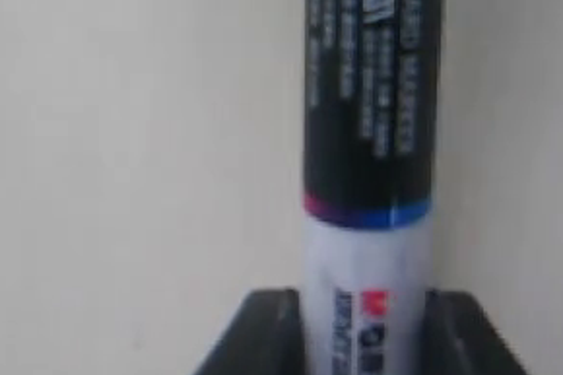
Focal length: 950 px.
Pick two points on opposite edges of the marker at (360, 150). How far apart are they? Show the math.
Physical span ≈ 1.3 cm
Opposite edges: (306, 149), (432, 152)
Apparent span = √((432 − 306)² + (152 − 149)²) = 126 px
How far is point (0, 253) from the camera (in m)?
0.19
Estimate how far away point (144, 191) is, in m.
0.17
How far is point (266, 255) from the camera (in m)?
0.16
